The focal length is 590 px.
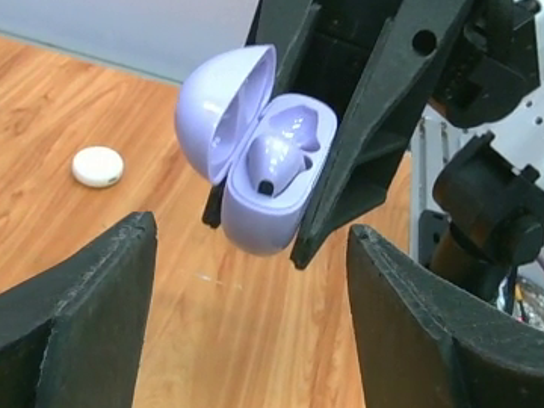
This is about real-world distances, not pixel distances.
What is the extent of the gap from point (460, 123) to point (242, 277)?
0.258 metres

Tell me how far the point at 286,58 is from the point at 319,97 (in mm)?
43

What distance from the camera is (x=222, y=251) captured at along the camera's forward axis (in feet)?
1.768

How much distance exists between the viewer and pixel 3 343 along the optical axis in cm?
6.8

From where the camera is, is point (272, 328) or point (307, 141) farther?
point (272, 328)

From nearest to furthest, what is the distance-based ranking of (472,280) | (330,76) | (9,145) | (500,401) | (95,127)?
(500,401) → (330,76) → (472,280) → (9,145) → (95,127)

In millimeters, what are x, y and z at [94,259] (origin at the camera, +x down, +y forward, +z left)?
(10, 109, 33)

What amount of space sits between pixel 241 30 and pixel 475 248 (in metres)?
0.440

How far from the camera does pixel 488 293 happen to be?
51.9 cm

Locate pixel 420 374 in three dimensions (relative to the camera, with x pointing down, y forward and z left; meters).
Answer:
(0.023, 0.085, -0.021)

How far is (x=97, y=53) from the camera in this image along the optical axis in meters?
0.845

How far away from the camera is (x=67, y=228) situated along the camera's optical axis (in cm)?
52.0

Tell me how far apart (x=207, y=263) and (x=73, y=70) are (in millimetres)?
353

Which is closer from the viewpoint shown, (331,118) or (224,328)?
(331,118)

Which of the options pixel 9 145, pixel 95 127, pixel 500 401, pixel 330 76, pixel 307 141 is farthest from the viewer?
pixel 95 127

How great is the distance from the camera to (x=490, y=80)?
0.312 metres

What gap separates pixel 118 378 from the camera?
11.7 cm

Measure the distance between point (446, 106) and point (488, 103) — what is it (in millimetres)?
25

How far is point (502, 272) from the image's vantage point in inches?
19.94

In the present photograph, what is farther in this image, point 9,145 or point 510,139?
point 9,145

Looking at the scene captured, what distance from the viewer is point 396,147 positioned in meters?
0.210

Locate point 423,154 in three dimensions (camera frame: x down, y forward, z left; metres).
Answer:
(-0.062, 0.734, -0.187)
